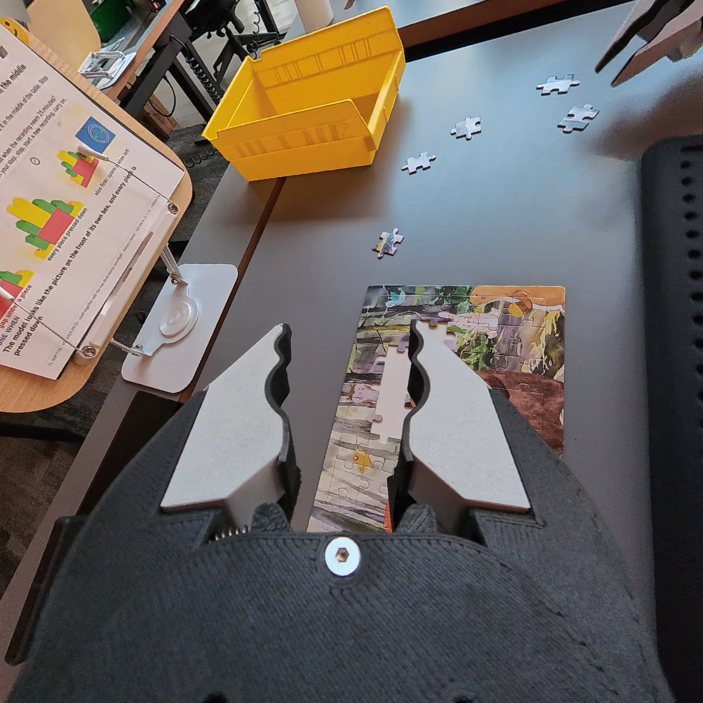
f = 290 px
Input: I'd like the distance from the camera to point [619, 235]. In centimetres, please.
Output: 30.5 centimetres from the camera.
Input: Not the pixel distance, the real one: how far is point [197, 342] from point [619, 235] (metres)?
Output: Straight line: 0.546 metres.
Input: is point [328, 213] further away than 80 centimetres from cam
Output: no
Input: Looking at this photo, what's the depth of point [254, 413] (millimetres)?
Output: That's 84 millimetres.
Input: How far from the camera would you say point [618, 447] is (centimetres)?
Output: Looks like 24.2 centimetres.
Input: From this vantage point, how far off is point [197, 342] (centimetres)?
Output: About 45.6 centimetres from the camera.
